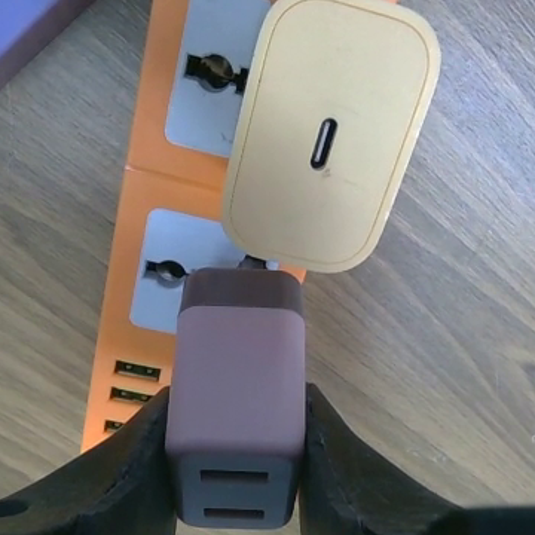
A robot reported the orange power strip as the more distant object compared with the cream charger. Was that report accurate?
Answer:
yes
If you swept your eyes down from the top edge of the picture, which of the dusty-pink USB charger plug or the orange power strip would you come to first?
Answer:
the orange power strip
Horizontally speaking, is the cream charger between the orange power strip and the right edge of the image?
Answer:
yes
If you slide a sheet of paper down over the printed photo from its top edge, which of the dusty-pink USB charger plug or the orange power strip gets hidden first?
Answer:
the orange power strip
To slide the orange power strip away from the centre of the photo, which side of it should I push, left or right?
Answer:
right
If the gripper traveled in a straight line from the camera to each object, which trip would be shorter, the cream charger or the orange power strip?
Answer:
the cream charger
